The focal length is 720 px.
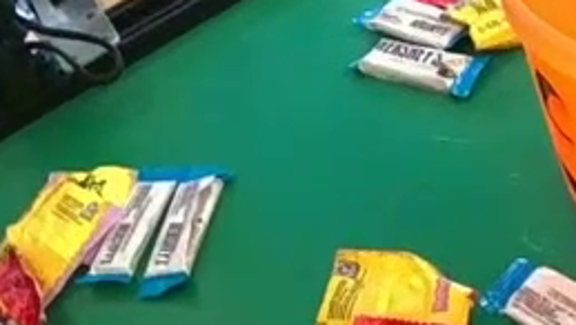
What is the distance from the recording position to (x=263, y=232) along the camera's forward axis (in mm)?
415

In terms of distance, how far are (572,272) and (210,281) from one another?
0.194 m

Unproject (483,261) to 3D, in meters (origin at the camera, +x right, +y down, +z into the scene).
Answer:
(0.096, 0.048, 0.341)

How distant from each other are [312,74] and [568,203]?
218 mm

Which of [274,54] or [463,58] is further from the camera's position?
[274,54]

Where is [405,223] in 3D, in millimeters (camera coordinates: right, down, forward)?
(63, 33, 379)

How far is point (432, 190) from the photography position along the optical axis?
0.389 meters

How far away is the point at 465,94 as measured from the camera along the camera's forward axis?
0.427 metres

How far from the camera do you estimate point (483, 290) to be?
329mm

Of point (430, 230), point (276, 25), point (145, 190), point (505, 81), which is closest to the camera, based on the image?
point (430, 230)

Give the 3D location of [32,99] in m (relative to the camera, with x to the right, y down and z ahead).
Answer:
(-0.198, -0.048, 0.602)

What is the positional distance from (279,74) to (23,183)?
200mm

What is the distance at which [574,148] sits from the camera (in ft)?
0.877

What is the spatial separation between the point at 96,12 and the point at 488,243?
1.398 feet

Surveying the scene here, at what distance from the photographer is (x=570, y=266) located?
32.0 centimetres

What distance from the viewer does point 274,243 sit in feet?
1.330

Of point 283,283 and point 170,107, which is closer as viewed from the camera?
point 283,283

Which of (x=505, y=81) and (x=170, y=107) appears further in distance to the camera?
(x=170, y=107)

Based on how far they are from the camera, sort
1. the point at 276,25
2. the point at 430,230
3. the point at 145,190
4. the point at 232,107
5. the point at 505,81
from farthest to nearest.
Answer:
the point at 276,25 > the point at 232,107 > the point at 145,190 > the point at 505,81 > the point at 430,230

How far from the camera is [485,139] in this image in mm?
400

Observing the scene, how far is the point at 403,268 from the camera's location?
0.343 m

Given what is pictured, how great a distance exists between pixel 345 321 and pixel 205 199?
13.7 cm

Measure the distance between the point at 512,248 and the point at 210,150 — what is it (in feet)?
0.735
